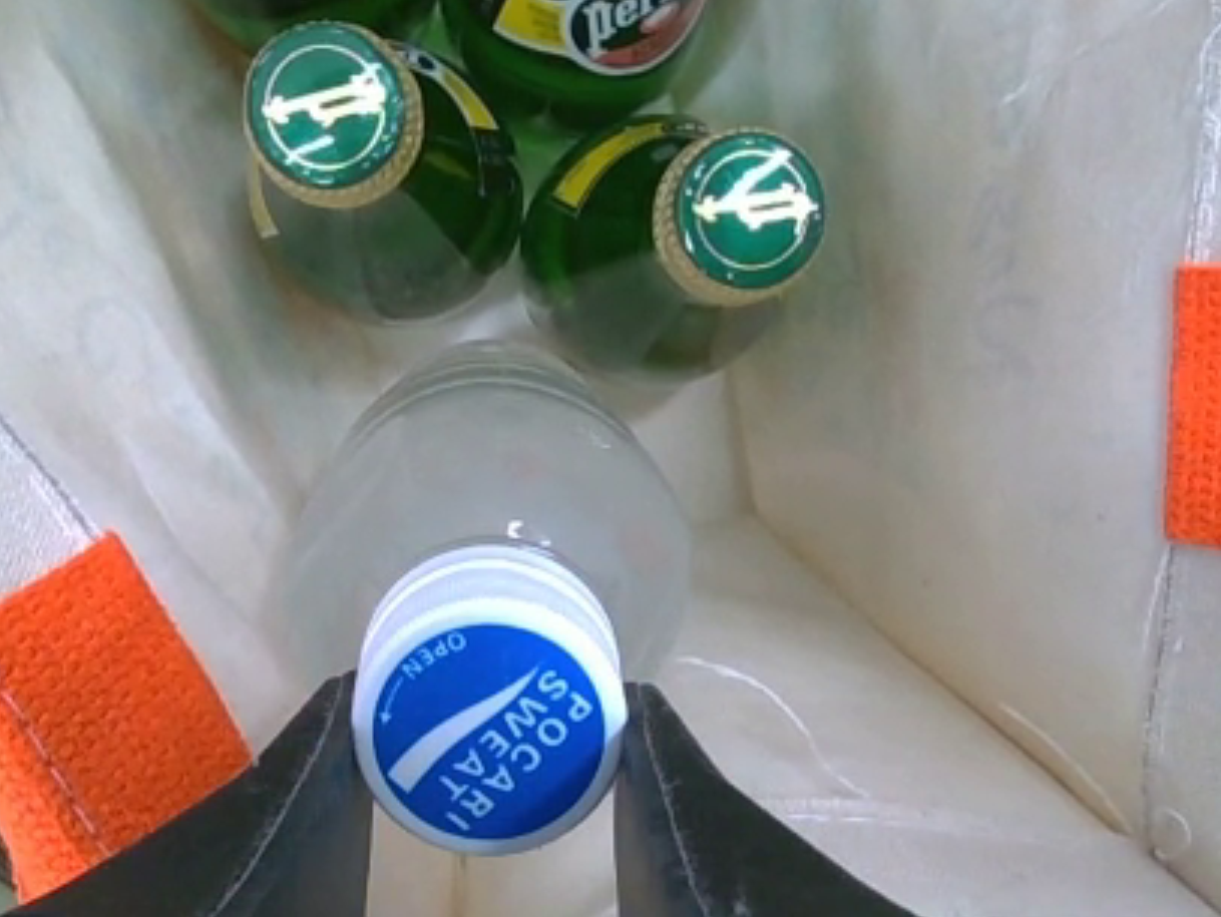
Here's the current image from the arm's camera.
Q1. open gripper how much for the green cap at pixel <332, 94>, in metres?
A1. 0.027 metres

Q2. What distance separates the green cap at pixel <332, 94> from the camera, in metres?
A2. 0.182 metres

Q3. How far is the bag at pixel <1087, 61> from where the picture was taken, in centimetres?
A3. 17.6 centimetres

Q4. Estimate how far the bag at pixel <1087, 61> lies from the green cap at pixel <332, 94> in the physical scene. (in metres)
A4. 0.115 metres

